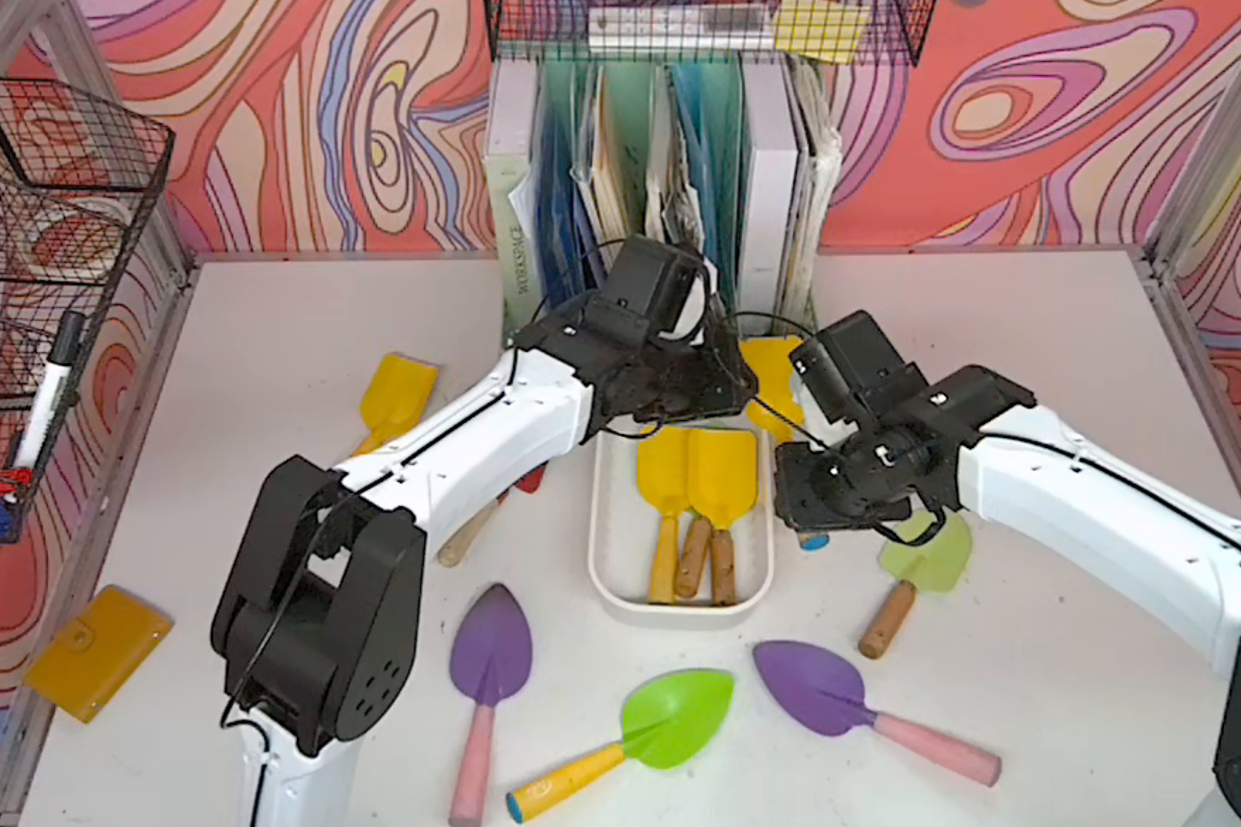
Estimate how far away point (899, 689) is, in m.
0.901
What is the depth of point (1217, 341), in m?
1.188
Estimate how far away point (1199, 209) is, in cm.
119.7
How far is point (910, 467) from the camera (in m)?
0.620
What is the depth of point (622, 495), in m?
1.021
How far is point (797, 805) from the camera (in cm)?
84.4
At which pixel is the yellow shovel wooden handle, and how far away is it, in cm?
(724, 559), 95.8 cm
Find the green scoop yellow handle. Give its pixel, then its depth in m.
(670, 717), 0.880 m
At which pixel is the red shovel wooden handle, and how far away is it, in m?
(454, 549), 0.944 m
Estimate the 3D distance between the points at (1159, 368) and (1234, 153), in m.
0.248
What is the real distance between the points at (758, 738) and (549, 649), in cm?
19.7
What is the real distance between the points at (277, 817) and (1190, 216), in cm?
113.3
